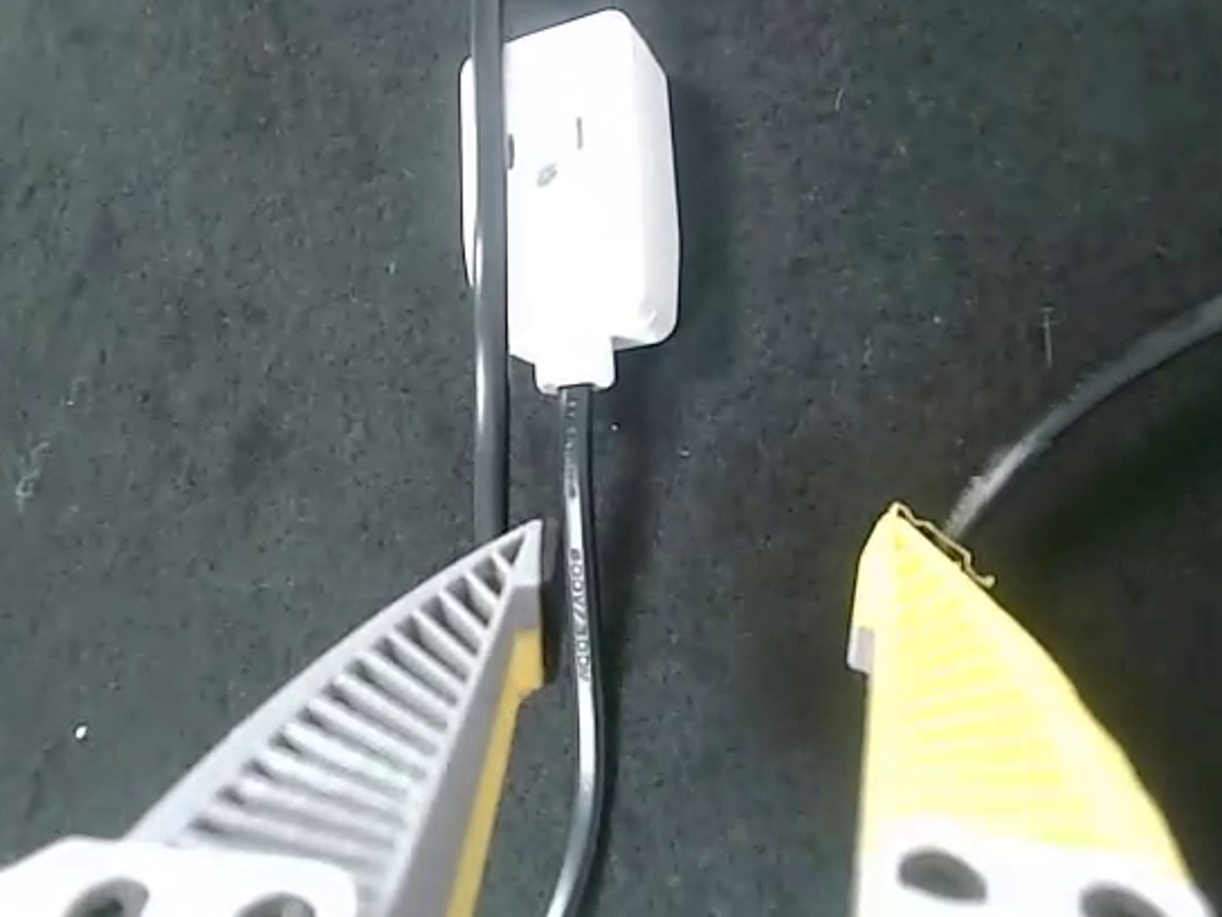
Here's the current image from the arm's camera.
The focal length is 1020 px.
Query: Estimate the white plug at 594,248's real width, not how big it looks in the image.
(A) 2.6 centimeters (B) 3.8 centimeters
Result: A
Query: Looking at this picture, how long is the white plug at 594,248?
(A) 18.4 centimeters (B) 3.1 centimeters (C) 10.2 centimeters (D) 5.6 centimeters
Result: D
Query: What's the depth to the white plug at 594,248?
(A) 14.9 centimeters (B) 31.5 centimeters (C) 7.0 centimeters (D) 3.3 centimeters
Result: A
